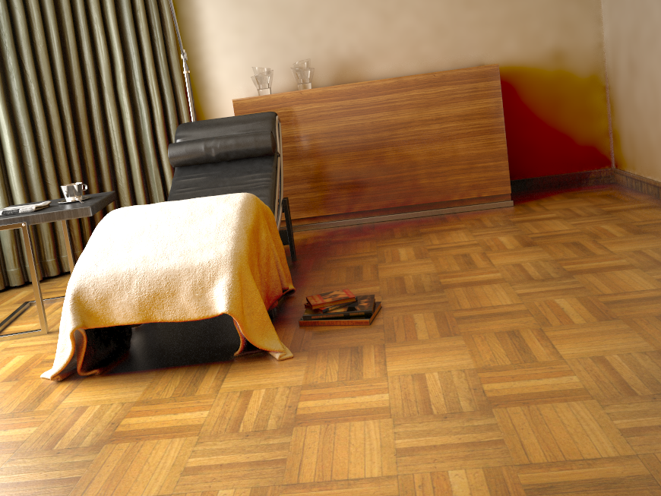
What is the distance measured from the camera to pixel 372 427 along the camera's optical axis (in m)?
1.79

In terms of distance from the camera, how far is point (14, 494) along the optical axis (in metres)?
1.69

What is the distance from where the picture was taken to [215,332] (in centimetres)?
265

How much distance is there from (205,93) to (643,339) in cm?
338

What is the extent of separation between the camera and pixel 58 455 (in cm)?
185

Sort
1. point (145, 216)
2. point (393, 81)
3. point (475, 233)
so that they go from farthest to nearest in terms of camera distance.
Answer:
1. point (393, 81)
2. point (475, 233)
3. point (145, 216)

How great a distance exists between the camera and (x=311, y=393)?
6.62 ft

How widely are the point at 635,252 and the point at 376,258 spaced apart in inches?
46.8

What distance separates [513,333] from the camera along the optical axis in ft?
7.42

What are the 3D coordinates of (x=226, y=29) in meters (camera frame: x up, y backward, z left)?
(1.50, -4.49, 0.72)

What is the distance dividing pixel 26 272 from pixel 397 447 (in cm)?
292

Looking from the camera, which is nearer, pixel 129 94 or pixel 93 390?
pixel 93 390

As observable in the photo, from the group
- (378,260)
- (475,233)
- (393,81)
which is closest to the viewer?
(378,260)

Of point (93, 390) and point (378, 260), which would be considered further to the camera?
point (378, 260)

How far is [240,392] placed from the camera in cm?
209

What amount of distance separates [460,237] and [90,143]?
229 centimetres

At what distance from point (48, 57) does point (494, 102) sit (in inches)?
106

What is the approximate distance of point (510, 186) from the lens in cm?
465

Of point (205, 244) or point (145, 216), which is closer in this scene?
point (205, 244)

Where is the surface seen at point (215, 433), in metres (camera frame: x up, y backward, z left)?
(-0.50, -1.86, 0.31)

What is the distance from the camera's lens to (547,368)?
1982mm

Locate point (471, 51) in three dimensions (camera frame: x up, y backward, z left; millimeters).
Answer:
(1329, -4451, -955)

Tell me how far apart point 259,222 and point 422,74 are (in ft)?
6.38
